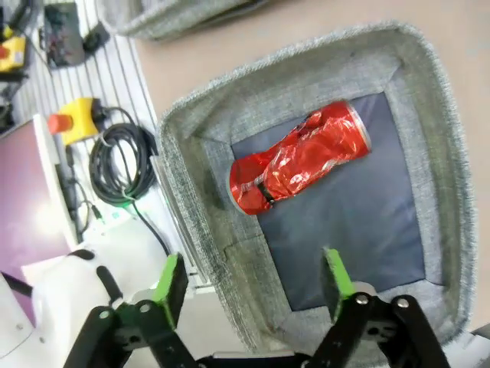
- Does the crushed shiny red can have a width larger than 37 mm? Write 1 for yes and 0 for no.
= 1
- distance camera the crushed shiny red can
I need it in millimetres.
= 232
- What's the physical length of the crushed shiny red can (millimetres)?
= 131
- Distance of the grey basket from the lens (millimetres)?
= 199
